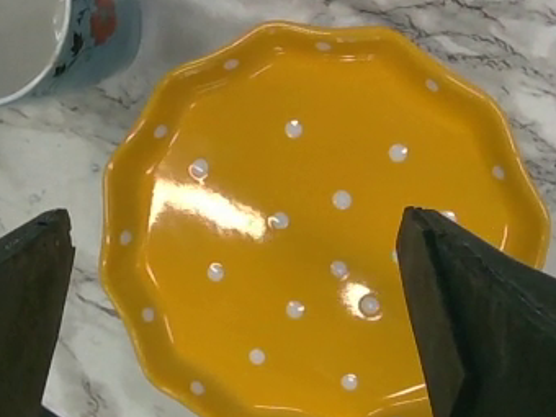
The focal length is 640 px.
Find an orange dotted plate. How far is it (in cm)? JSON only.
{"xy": [270, 165], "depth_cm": 29.3}
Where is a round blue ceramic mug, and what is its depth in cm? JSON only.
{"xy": [13, 13], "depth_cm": 31.1}
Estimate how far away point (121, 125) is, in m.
0.361
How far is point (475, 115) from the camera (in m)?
0.262
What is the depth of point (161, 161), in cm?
30.3
